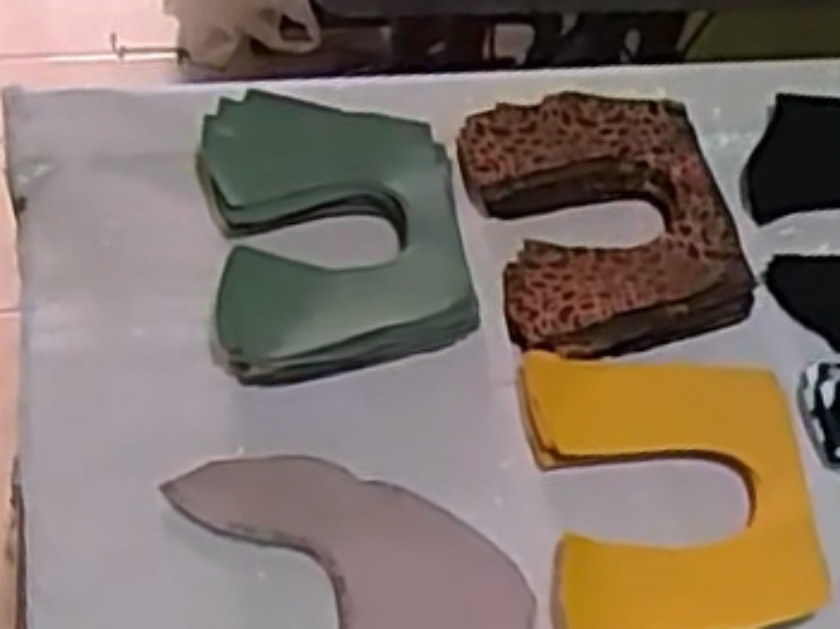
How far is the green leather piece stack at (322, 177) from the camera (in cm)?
75.0
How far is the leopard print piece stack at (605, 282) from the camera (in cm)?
76.9
